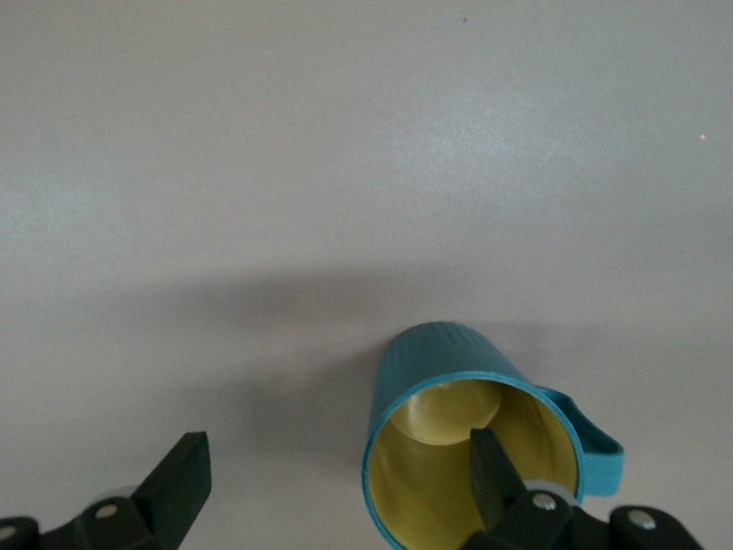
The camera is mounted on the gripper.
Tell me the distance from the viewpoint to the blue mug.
16.0 centimeters
